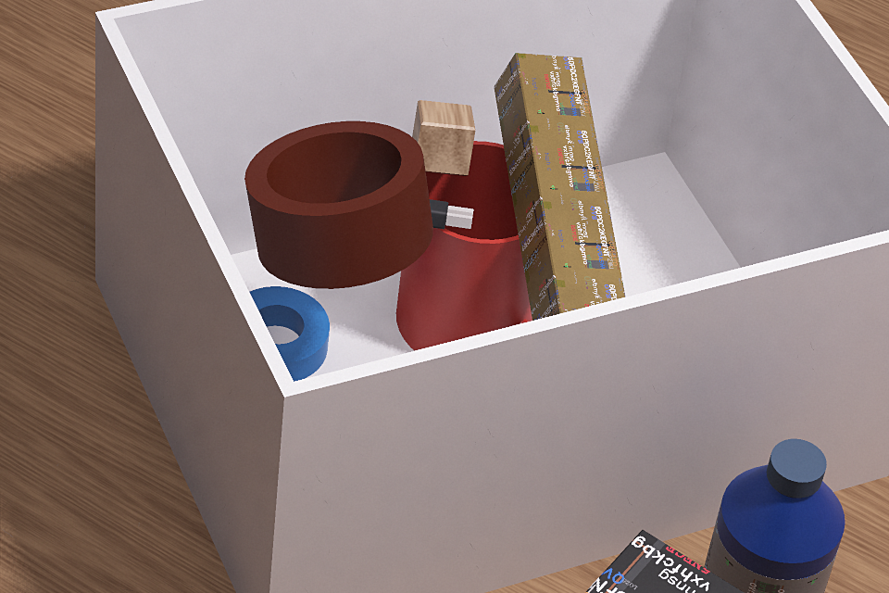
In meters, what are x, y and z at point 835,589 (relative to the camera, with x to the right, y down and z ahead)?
(0.227, 0.170, 1.588)

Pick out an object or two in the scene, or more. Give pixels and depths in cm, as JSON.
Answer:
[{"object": "block", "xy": [444, 136], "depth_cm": 160.1}, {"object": "bottle", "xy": [779, 524], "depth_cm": 146.3}]

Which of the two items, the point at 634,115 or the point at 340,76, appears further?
the point at 634,115

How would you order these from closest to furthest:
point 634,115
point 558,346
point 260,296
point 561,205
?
point 558,346
point 561,205
point 260,296
point 634,115

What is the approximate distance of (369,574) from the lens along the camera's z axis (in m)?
1.502

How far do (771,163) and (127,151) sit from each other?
0.403m

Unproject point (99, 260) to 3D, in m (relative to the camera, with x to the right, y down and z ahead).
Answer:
(-0.211, -0.022, 1.677)

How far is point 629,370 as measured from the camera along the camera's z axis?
1.462 meters

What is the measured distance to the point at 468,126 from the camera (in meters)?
1.601

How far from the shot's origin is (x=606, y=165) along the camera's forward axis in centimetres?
180.7

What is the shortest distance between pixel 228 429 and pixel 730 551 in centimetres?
27.9

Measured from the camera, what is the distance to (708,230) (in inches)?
69.89

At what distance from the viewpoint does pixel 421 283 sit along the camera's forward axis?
1.638m

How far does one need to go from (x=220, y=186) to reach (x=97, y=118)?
4.27 inches

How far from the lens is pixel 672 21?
1.730 metres

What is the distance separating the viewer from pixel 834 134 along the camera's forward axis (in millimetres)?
1597

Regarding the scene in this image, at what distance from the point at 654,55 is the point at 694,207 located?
0.108m

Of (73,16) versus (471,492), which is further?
(73,16)
